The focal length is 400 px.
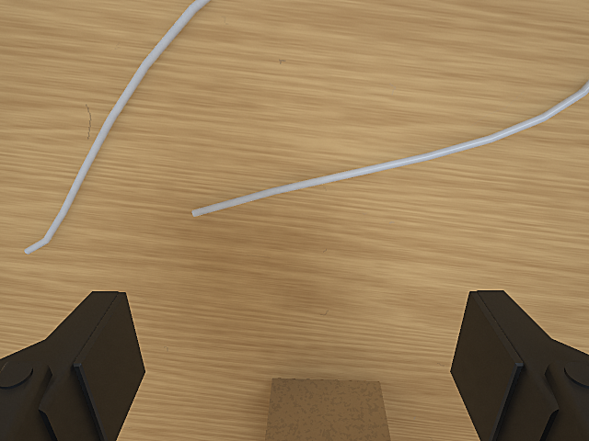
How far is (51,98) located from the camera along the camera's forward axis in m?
0.20

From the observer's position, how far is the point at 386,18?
179mm

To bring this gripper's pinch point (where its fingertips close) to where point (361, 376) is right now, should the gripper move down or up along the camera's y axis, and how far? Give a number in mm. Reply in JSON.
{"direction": "down", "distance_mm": 85}

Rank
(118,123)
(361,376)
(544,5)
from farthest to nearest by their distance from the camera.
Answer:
(361,376), (118,123), (544,5)

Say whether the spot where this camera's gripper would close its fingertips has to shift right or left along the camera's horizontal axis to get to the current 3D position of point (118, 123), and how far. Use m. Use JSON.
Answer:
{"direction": "left", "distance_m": 0.092}

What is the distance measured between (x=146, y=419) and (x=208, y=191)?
204 mm

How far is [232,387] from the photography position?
0.945 ft

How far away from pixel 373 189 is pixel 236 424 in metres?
0.22

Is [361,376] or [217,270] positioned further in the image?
[361,376]

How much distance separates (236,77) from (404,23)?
0.269ft

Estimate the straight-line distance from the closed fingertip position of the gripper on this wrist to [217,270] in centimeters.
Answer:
16.4

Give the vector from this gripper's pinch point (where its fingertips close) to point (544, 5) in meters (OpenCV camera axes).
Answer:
(0.109, -0.120, 0.087)

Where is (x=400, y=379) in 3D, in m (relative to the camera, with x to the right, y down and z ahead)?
(0.075, 0.112, 0.277)

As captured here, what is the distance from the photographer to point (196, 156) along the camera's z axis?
212mm

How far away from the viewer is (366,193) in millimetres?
217

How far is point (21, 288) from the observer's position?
256 mm

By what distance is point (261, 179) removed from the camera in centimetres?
21.6

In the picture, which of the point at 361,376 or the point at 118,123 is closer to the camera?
the point at 118,123

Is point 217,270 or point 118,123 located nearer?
point 118,123

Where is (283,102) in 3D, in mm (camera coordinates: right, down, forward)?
(-5, -59, 197)

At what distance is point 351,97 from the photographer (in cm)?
19.5

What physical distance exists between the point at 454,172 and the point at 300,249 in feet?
0.31

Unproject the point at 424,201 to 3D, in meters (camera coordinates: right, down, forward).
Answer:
(0.071, -0.010, 0.217)

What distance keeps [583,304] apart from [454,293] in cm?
8.0

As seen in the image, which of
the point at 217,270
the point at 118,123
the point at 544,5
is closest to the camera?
the point at 544,5

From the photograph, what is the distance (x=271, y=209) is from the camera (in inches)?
8.80

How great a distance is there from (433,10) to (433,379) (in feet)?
0.76
